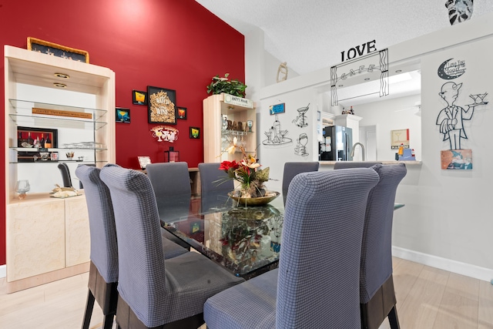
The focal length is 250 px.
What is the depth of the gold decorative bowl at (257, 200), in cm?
171.0
